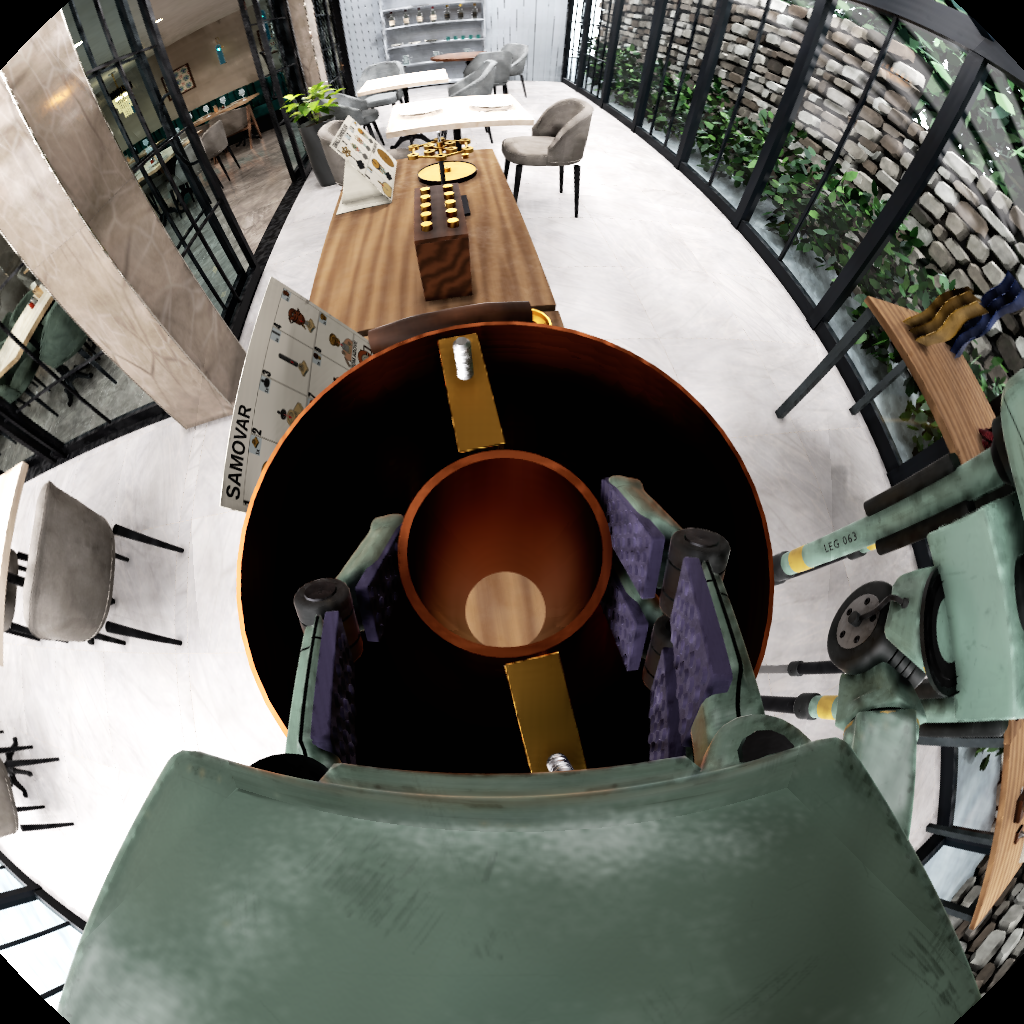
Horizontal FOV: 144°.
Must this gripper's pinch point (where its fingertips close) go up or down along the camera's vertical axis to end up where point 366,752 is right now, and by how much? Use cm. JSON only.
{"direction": "down", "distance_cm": 7.7}

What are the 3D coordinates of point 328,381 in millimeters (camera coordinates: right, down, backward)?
(-303, -216, -603)

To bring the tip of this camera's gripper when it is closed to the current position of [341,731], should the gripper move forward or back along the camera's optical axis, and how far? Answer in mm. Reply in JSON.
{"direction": "back", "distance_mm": 67}

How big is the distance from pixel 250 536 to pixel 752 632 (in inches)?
6.94

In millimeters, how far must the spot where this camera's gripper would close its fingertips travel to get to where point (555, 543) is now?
64

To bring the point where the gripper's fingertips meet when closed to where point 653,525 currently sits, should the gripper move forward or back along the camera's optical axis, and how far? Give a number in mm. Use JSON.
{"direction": "back", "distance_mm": 31}

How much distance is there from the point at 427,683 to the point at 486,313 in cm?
23.1

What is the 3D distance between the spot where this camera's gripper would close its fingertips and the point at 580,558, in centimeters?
4.1

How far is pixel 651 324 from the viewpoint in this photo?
5.924 feet

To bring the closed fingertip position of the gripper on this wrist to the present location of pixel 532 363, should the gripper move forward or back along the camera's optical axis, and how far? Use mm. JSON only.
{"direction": "forward", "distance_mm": 43}

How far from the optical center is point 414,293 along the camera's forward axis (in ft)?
2.79

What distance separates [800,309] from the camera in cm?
196.5

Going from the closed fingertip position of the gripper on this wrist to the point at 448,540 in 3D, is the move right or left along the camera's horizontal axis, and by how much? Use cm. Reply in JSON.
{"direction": "left", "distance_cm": 2.6}

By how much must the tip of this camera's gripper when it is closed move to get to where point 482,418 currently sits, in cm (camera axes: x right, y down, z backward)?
(-0.8, -4.7, -0.7)

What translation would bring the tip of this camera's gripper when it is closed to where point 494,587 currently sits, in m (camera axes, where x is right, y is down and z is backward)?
(-0.025, 0.103, -0.497)

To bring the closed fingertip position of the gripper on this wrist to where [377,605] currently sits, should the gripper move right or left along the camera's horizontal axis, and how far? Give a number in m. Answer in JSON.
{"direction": "left", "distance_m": 0.033}

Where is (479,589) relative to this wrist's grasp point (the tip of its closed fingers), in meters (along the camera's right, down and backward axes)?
(-0.048, 0.106, -0.496)

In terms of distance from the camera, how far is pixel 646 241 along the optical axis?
2.09 m

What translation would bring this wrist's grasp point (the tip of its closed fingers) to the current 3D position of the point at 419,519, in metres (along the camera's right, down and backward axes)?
(-0.028, -0.012, -0.001)

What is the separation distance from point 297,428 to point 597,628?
229 mm
